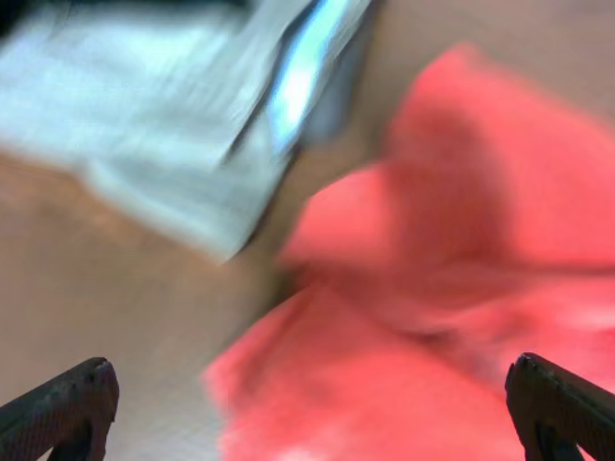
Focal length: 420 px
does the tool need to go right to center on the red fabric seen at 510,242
Yes.

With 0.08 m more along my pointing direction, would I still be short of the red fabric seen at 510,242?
Yes.

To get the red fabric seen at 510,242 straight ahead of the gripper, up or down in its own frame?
Down.

